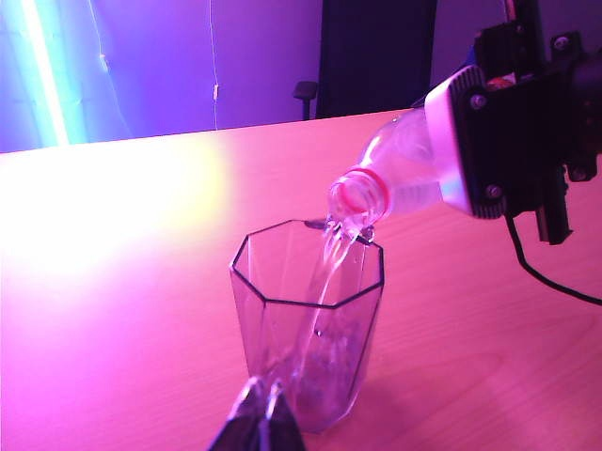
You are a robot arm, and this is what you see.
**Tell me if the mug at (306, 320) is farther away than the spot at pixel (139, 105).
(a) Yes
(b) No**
b

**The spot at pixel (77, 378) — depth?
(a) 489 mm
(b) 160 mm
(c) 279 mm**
c

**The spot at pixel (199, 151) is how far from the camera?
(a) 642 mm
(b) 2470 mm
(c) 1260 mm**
a

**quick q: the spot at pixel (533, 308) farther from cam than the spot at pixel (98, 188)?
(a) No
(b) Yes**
a

